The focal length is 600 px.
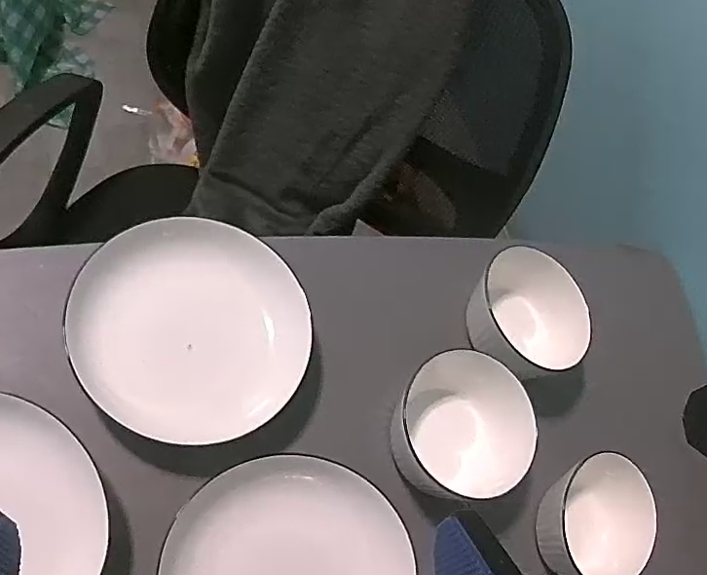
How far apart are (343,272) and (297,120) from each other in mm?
229

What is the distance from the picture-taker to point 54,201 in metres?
0.653

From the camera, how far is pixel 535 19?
0.509 m

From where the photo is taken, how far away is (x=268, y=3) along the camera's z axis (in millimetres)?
555

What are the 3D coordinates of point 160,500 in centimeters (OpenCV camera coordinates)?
(-12.3, 13.9, 35.6)

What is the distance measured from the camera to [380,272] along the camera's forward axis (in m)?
0.498

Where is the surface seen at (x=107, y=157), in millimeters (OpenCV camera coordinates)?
(-540, -305, 1242)

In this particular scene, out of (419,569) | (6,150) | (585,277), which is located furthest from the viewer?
(585,277)

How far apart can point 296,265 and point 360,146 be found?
217 mm

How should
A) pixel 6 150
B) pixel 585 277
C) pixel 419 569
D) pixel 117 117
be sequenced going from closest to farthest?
1. pixel 419 569
2. pixel 6 150
3. pixel 585 277
4. pixel 117 117

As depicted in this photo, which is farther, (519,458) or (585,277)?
(585,277)

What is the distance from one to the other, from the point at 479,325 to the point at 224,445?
0.719ft

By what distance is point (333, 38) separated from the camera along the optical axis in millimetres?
561

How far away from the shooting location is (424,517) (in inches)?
16.32

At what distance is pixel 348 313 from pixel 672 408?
369 mm

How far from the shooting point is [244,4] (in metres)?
0.551

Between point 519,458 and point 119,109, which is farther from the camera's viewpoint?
point 119,109

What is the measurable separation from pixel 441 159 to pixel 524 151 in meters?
0.111

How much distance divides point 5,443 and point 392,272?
32.9cm

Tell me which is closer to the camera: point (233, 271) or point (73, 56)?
point (233, 271)

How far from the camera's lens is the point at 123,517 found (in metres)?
0.342

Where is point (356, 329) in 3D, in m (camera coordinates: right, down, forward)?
(0.003, 0.033, 0.465)

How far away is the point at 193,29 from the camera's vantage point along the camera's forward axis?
576mm
